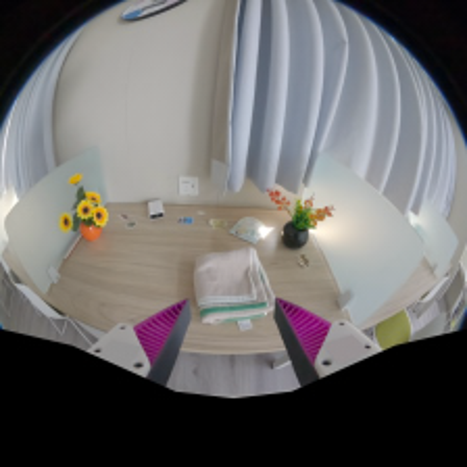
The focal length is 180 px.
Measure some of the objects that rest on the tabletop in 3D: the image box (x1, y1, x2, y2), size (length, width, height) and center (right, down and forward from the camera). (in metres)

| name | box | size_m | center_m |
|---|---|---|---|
| folded white towel | [194, 246, 275, 323] | [0.198, 0.185, 0.070] | [-0.001, 0.140, 0.460] |

